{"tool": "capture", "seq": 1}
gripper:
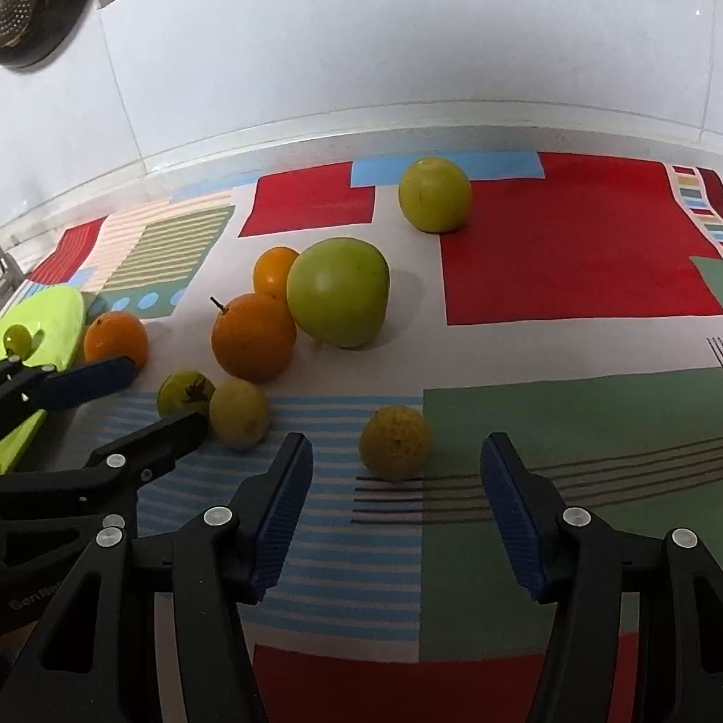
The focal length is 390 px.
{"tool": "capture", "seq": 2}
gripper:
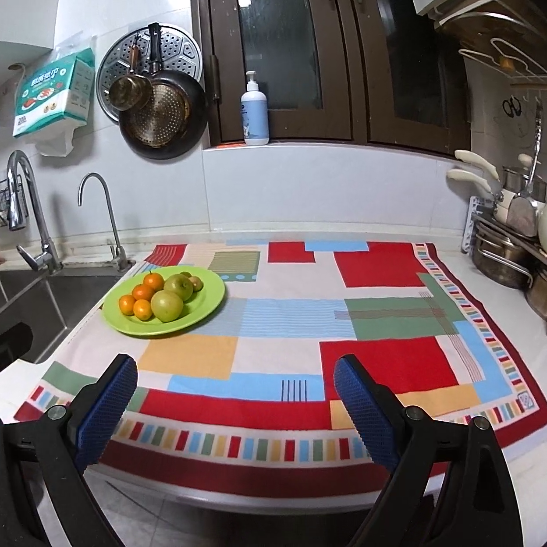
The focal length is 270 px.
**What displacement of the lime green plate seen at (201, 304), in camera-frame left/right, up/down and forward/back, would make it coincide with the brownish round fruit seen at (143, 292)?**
4.1 in left, 0.8 in up, 0.2 in forward

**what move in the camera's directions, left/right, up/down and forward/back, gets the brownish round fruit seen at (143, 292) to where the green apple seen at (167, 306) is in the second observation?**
2.3 in right, 0.7 in down, 2.1 in back

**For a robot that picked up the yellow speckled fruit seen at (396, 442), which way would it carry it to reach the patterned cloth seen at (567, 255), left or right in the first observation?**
right

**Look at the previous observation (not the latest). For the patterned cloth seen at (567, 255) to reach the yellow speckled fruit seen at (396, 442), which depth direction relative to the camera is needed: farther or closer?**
closer

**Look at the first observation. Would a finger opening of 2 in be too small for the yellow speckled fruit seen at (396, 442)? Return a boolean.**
false

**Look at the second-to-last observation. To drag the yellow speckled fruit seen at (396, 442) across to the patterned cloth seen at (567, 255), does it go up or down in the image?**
up

